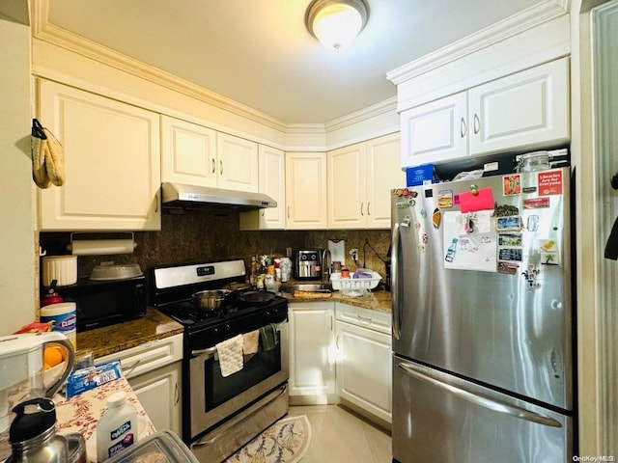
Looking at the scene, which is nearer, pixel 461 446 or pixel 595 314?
pixel 595 314

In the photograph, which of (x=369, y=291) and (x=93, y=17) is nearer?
(x=93, y=17)

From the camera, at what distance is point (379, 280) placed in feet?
7.10

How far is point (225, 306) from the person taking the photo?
194 centimetres

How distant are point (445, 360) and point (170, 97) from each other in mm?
2286

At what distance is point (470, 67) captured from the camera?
1453mm

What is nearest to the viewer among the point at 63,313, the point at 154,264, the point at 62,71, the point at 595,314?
the point at 595,314

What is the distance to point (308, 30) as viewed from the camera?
1304mm

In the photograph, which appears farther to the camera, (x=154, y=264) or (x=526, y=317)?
(x=154, y=264)

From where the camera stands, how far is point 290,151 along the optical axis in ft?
8.24

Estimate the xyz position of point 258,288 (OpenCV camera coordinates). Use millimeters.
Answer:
(-449, 508, 2328)

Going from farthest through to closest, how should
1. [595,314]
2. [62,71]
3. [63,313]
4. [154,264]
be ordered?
[154,264], [62,71], [63,313], [595,314]

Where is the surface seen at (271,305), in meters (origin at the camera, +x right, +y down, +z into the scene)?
(-0.27, 0.54, 1.92)

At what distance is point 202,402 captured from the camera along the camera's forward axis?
59.4 inches

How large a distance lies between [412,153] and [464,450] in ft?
5.34

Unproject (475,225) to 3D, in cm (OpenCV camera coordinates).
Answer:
(79, -3, 125)

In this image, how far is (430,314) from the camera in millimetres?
1405

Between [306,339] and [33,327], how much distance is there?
1.63m

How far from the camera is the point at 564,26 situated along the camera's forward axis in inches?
46.9

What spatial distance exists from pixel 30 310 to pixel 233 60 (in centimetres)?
152

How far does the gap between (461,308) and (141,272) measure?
1882mm

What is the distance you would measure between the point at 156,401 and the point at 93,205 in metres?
1.11

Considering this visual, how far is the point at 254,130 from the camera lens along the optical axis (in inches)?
88.7
